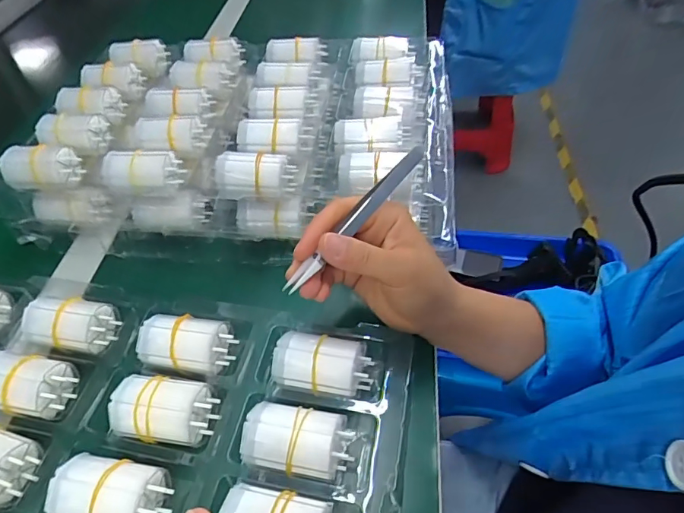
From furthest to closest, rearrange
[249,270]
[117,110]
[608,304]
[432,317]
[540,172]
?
[540,172], [117,110], [249,270], [608,304], [432,317]

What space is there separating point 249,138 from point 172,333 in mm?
185

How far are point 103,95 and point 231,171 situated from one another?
7.53 inches

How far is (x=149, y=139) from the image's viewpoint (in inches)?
16.52

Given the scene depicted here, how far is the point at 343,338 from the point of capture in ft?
1.050

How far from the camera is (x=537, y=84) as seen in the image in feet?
5.300

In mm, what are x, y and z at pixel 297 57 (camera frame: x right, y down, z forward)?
(-49, -217, 520)

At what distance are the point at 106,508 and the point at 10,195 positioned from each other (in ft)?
0.962

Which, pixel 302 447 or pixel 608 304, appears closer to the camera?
pixel 302 447

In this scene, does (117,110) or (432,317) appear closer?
(432,317)

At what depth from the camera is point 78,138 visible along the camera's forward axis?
1.377 ft

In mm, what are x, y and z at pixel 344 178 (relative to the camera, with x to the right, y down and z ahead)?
(2, -60, 364)

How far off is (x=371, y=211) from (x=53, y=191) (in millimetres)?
302

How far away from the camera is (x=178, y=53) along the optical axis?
1.766ft

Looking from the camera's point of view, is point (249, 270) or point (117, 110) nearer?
point (249, 270)

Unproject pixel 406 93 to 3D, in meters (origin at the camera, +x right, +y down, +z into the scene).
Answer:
(0.058, -0.149, 0.440)

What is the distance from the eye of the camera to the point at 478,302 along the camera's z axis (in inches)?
13.04

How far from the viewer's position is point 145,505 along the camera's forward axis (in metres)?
0.252

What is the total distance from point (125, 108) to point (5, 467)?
356 millimetres

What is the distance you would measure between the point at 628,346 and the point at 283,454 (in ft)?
0.734

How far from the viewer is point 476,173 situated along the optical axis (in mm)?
1609

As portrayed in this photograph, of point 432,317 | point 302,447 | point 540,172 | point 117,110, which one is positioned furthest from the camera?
point 540,172

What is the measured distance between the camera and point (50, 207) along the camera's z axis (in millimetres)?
417
